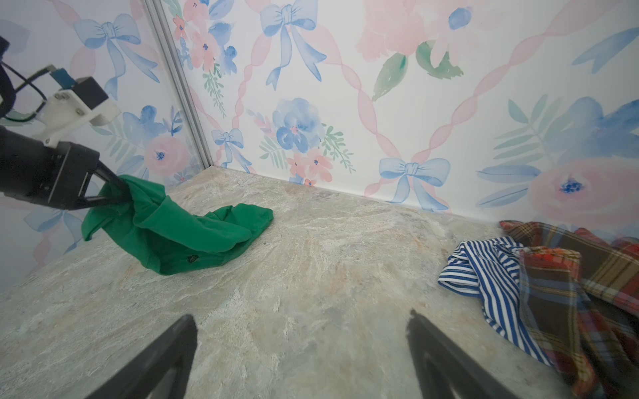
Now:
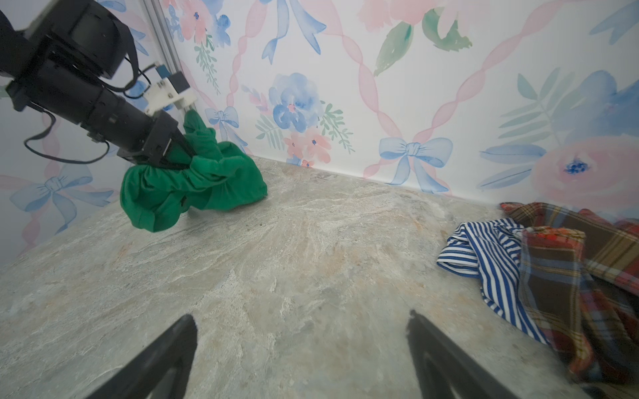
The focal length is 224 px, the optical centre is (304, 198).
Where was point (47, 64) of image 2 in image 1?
moved
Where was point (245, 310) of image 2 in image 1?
[249, 330]
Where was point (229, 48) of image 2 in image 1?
[235, 75]
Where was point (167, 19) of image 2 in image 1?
[178, 49]
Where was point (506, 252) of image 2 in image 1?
[506, 271]
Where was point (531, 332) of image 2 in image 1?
[533, 353]
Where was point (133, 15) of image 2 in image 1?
[147, 47]
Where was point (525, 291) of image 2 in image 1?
[526, 311]
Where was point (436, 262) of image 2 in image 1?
[438, 281]
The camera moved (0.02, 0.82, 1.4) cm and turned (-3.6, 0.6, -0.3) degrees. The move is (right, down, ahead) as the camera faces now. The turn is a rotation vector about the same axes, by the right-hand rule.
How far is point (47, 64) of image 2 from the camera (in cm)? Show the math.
In image 1: it moved, so can't triangulate
Estimated depth ≈ 23.2 cm
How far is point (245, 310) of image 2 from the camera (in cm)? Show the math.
In image 1: (249, 330)
Lens distortion: small, but non-square pixels can throw off triangulation
Estimated depth ≈ 32.6 cm
